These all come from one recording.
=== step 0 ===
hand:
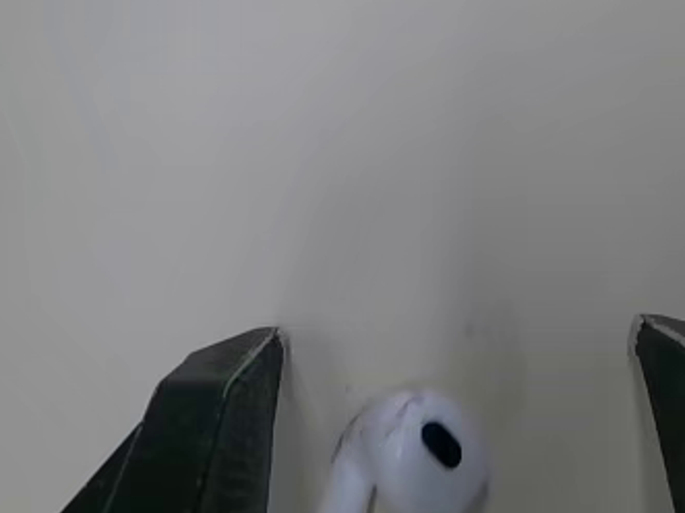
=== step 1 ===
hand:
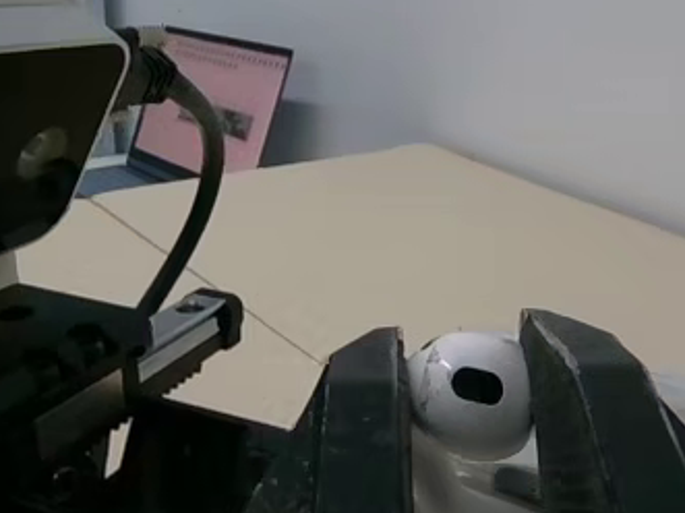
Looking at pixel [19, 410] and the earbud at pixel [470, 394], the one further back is pixel [19, 410].
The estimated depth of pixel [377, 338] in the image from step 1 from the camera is 8.9 centimetres.
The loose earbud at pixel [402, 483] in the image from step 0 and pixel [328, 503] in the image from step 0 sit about 0.9 centimetres from each other.
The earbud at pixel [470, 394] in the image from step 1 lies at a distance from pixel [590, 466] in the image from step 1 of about 2.3 centimetres.
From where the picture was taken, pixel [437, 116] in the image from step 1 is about 90.2 centimetres away.
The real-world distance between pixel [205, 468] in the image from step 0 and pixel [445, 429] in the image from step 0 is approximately 3.7 centimetres.
